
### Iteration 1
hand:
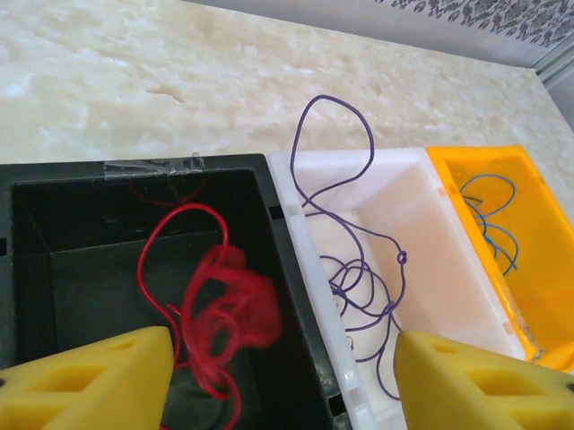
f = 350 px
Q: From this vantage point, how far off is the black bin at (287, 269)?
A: 16.4 cm
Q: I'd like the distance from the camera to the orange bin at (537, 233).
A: 28.5 cm

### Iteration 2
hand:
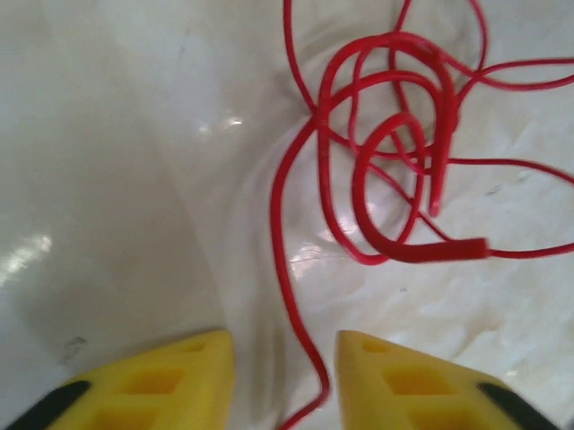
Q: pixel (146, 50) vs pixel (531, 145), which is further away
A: pixel (531, 145)
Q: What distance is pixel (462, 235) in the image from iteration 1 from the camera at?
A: 21.9 cm
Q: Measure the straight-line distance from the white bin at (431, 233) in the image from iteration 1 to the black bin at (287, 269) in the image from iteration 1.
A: 11.9 cm
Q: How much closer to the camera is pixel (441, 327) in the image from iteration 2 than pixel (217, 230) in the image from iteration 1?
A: 11.4 cm
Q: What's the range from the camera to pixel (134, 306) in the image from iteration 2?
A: 8.3 cm
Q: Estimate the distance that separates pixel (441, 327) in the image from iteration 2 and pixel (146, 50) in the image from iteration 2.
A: 12.3 cm
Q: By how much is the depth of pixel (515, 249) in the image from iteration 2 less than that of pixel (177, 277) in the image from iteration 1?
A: 8.4 cm
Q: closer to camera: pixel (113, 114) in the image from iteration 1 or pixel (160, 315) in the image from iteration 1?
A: pixel (160, 315) in the image from iteration 1
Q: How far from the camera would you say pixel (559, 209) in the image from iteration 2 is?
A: 14.0 cm
